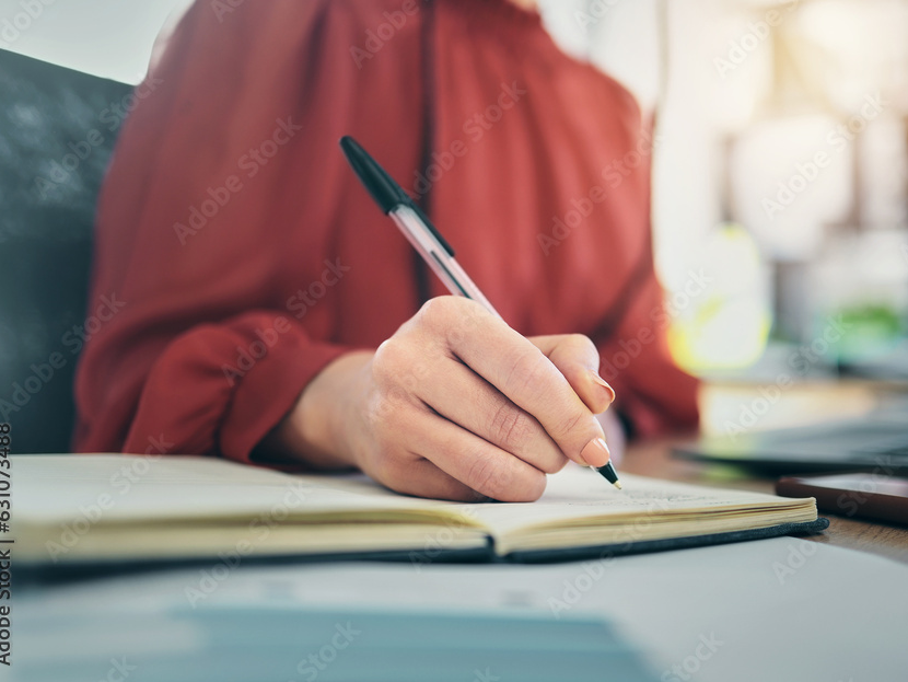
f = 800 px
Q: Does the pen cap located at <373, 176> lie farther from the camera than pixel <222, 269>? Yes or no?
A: No.
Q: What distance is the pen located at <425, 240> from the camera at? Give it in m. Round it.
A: About 0.25 meters.
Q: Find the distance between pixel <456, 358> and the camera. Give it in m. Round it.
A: About 0.22 meters.
